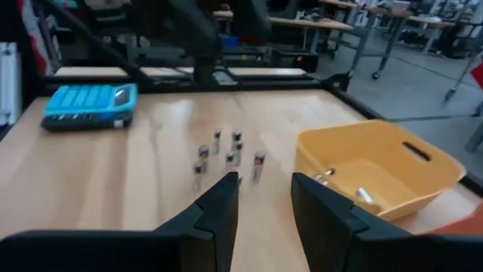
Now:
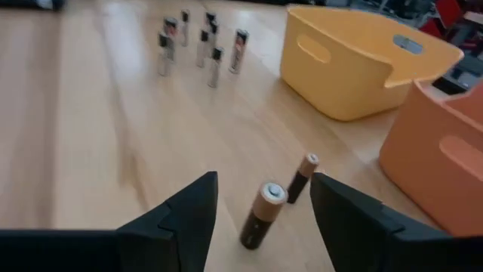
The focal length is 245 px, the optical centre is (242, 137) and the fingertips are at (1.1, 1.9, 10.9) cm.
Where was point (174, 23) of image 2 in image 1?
[206, 150]
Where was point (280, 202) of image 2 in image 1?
out of view
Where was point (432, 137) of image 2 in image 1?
out of view
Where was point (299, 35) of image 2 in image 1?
[305, 164]
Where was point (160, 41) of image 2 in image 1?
[196, 170]
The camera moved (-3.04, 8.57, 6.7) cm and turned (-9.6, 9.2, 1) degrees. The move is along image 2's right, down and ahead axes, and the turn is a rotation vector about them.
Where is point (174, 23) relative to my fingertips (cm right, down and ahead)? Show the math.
In image 1: (206, 150)
Lens distortion: small
Corrected for the turn = (206, 150) rotated by (9.6, -9.2, -1) degrees = (164, 109)
Disparity in y = 109 − 23 = 86 px
Pixels from centre = 109 − 137 = -28 px
Depth = (focal length × move down − pixels from centre × move ahead) ÷ disparity = (245 × 8.57 − (-28) × 6.7) ÷ 86 = (2099.65 − (-187.6)) ÷ 86 = 2287.25 ÷ 86 = 26.6 cm
Right of the camera = (x − centre x) × depth ÷ focal length = (174 − 242) × 26.6 ÷ 245 = -7.4 cm
Down from the camera = (y − centre y) × depth ÷ focal length = (23 − 137) × 26.6 ÷ 245 = -12.4 cm
Offset = (right, down, depth) − fingertips = (-7.4, -12.4, 26.6) − (1.1, 1.9, 10.9) = (-8.5, -14.3, 15.7) cm
Is that point where the fingertips would close? no
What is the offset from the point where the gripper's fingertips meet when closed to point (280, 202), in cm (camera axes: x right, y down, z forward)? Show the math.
In image 1: out of view, so can't triangulate
Estimated depth ≈ 11.2 cm
Right of the camera = (x − centre x) × depth ÷ focal length = (280 − 242) × 11.2 ÷ 245 = 1.7 cm
Down from the camera = (y − centre y) × depth ÷ focal length = (202 − 137) × 11.2 ÷ 245 = 3.0 cm
Offset = (right, down, depth) − fingertips = (1.7, 3.0, 11.2) − (1.1, 1.9, 10.9) = (0.6, 1.1, 0.3) cm
Is that point where the fingertips would close? maybe
